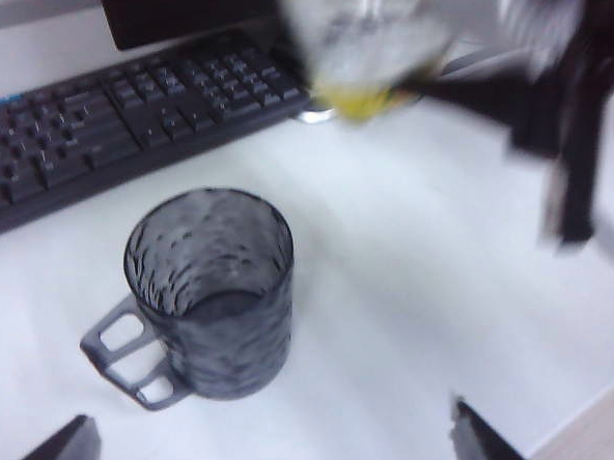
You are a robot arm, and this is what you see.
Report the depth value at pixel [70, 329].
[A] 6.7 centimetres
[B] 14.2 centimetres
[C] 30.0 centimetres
[C] 30.0 centimetres

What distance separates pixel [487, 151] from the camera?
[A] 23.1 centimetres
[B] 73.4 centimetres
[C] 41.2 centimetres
[C] 41.2 centimetres

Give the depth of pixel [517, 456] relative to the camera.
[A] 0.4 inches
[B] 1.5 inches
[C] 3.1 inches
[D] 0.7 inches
[C] 3.1 inches

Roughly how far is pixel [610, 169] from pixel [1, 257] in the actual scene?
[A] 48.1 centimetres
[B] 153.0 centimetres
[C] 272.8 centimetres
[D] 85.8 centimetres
[A] 48.1 centimetres

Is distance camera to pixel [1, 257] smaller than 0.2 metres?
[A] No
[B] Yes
[A] No

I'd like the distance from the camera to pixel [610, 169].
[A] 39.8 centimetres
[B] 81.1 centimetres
[A] 39.8 centimetres

